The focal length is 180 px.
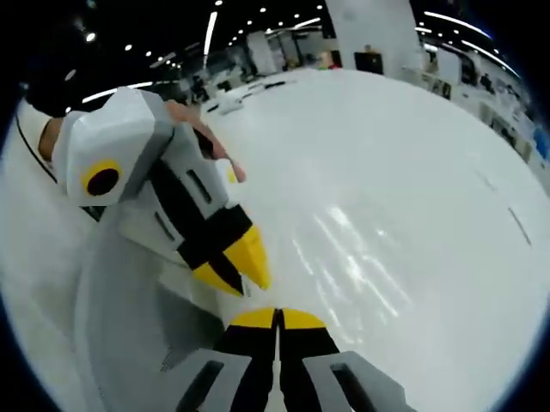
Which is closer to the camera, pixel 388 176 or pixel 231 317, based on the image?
pixel 231 317

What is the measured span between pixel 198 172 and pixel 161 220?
0.180 ft

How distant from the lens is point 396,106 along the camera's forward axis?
0.428 metres

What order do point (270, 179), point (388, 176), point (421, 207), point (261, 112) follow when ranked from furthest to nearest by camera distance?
point (261, 112), point (270, 179), point (388, 176), point (421, 207)

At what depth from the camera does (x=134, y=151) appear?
0.246 feet

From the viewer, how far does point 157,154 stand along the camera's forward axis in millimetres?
99

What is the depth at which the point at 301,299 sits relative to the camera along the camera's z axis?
195mm

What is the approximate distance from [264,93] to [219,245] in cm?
96.4

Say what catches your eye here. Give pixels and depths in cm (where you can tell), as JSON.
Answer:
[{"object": "worktop", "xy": [412, 154], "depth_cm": 28.2}, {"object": "clear resealable bag", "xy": [352, 266]}]

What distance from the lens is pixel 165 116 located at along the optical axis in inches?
3.44

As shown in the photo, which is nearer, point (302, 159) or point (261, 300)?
point (261, 300)

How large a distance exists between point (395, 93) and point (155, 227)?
0.905 m

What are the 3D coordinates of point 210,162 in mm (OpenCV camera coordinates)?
(-41, -36, 107)

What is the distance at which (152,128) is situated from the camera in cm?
7.5

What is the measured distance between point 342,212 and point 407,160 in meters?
0.200

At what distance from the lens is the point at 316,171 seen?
0.317 meters

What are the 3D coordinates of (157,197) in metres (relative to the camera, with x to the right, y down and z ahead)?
(-0.089, -0.016, 0.116)

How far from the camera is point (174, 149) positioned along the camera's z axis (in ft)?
0.335
